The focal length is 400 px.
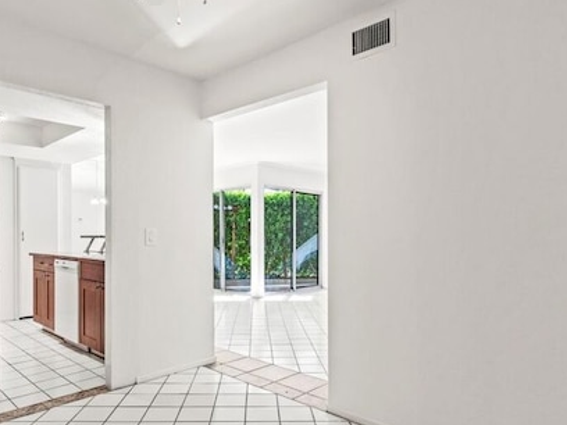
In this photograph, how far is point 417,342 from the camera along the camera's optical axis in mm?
2210

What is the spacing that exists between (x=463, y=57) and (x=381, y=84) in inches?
17.6

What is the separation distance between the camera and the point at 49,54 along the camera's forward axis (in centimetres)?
262

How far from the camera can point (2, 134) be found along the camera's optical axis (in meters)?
4.91

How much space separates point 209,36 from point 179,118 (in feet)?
2.70

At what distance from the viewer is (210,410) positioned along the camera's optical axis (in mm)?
2532

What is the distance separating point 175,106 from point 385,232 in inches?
79.7

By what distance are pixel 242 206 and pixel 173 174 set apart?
489 centimetres

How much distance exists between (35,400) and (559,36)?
3.60 meters

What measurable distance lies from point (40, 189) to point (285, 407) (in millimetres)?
4579

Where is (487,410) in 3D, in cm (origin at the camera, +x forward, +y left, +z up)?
(196, -97, -96)

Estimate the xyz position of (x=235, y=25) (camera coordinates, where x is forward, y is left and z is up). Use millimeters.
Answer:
(2604, 310, 1168)

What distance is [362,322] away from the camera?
2.44 m

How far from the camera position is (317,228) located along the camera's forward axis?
29.5 feet

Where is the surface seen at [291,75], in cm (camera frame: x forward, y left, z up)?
(289, -4, 95)

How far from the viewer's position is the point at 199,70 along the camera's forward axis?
328 cm

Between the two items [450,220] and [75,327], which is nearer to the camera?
[450,220]

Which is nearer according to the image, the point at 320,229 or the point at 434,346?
the point at 434,346

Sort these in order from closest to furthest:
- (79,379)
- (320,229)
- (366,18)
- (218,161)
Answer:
(366,18), (79,379), (218,161), (320,229)

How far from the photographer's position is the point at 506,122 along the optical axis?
1976mm

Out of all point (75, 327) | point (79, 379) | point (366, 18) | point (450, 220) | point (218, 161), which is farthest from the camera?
point (218, 161)

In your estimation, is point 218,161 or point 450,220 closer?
point 450,220

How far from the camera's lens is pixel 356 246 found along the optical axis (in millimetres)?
2486
